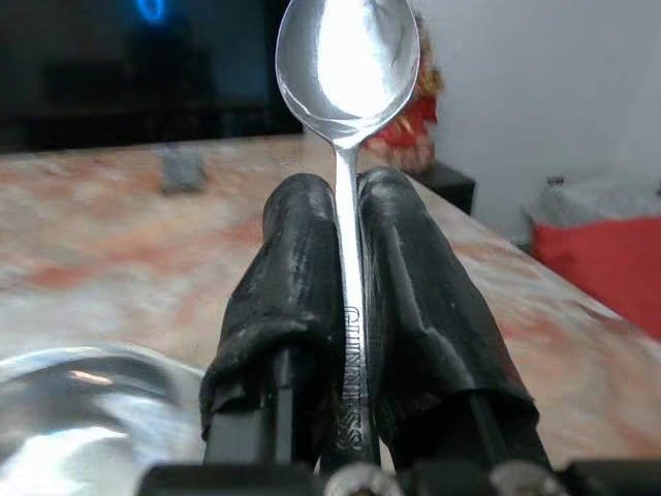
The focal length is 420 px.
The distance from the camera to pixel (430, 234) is 7.4 centimetres.
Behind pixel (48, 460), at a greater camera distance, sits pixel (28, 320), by 12.8 centimetres.
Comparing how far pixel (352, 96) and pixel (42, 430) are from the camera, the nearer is pixel (352, 96).
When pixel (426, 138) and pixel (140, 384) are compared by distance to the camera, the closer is pixel (140, 384).
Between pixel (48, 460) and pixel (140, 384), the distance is 5.7 centimetres.
